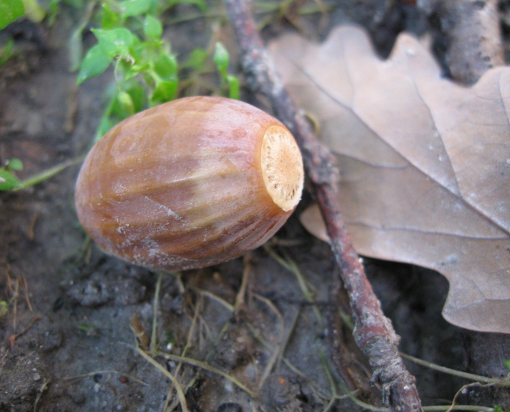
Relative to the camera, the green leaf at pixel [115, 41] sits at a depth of sixty-two millimetres.
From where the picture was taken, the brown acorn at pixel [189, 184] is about fifty-four millimetres away.
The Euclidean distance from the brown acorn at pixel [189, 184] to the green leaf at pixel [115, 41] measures twenty-two millimetres.
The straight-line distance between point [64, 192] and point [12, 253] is twelve millimetres.
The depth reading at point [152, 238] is fifty-seven millimetres.
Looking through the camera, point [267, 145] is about fifty-six millimetres away.
